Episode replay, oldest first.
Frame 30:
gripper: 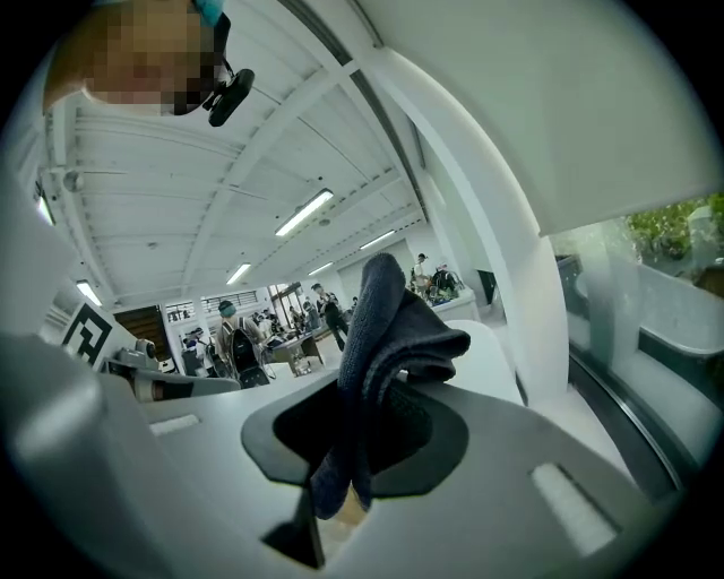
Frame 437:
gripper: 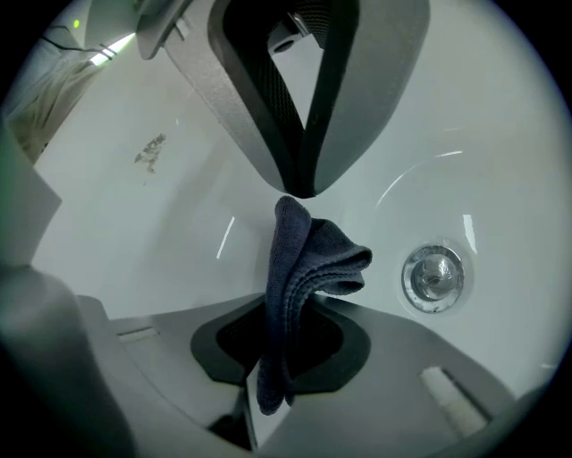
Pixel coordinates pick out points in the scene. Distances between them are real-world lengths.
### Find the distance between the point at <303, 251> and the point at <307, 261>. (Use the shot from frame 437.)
0.01 meters

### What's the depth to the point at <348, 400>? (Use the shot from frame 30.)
0.07 meters

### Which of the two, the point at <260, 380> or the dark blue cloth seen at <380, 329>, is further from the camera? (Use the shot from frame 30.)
The point at <260, 380>

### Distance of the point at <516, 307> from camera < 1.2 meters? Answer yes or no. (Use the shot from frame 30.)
Yes

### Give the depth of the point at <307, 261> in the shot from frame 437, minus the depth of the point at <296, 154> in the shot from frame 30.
-1.57 meters

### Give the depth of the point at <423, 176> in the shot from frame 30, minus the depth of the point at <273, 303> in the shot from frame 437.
2.12 meters

